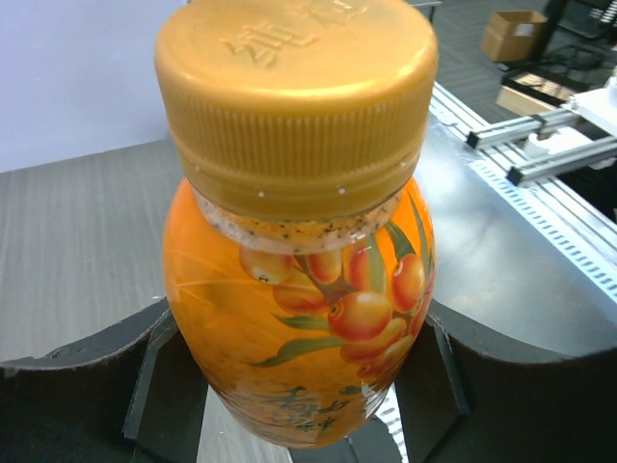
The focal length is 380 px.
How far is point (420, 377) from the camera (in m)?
0.097
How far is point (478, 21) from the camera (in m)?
3.234
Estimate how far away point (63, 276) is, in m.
0.510
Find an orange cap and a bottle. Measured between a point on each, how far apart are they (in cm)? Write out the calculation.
Orange cap: at (296, 100), depth ≈ 4.7 cm
Bottle: at (299, 245), depth ≈ 6.6 cm
Difference across the image ≈ 1.9 cm
Depth difference = 6.6 - 4.7 = 1.9 cm
Straight-line distance = √(difference across the image² + depth difference²) = √(1.9² + 1.9²) = 2.7 cm
